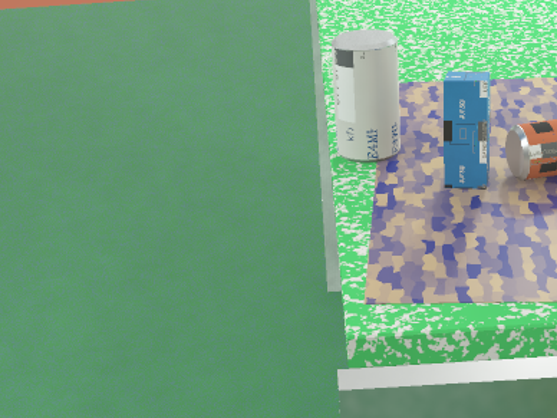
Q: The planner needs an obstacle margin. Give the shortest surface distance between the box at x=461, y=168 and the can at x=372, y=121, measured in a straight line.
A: 0.075 m
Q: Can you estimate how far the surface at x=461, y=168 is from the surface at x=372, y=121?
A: 0.114 m
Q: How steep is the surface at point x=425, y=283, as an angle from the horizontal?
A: 0 degrees
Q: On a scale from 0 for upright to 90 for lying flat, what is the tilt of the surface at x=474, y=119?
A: 0 degrees
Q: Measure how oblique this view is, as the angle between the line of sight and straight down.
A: 67 degrees
